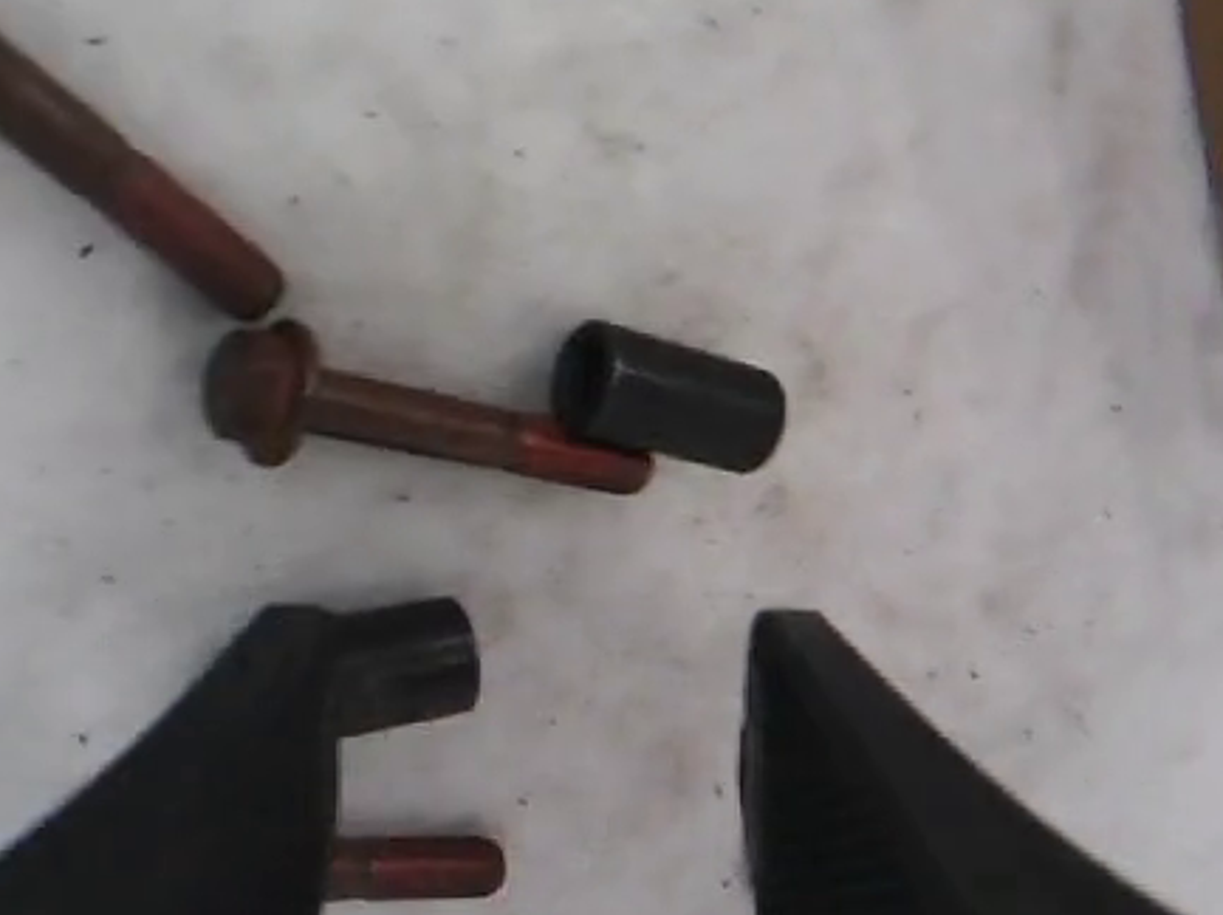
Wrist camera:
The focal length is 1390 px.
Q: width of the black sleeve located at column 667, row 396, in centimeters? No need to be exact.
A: 2 cm
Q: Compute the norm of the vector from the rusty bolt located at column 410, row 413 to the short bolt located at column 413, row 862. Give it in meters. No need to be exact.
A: 0.08 m
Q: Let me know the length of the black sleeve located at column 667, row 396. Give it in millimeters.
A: 37 mm
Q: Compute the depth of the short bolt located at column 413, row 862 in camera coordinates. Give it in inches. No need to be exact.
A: 9 in
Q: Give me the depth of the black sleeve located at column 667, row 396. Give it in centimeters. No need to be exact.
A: 21 cm
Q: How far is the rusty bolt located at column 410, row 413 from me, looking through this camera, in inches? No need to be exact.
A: 8 in
